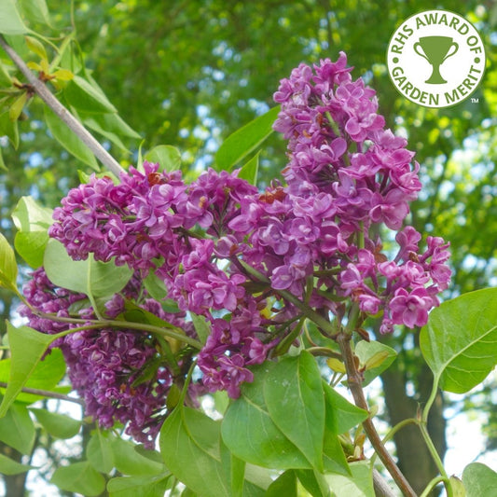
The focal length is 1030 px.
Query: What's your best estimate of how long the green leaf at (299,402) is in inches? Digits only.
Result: 2.5
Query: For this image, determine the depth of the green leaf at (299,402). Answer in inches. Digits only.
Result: 21.9
